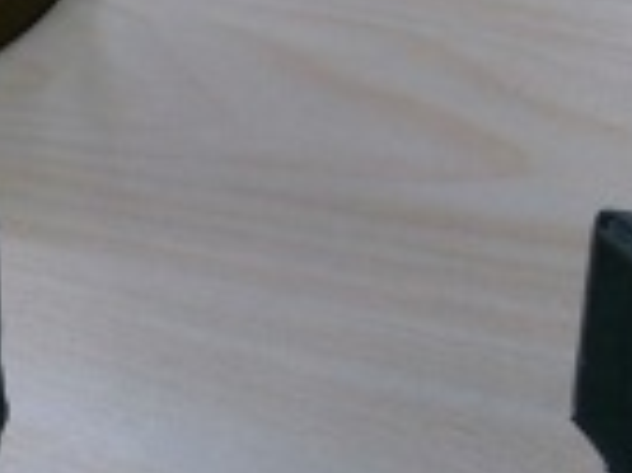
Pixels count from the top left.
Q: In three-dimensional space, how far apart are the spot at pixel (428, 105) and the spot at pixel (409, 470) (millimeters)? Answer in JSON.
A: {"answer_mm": 73}
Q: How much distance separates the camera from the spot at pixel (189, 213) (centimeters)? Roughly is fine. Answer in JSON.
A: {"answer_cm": 18}
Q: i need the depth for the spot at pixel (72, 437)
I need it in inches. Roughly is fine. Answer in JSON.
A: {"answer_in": 6}
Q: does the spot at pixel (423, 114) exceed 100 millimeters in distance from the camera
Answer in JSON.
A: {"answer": true}
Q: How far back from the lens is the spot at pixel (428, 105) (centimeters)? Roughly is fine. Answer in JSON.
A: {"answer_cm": 19}
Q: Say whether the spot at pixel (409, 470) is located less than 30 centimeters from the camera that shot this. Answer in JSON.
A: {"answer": true}
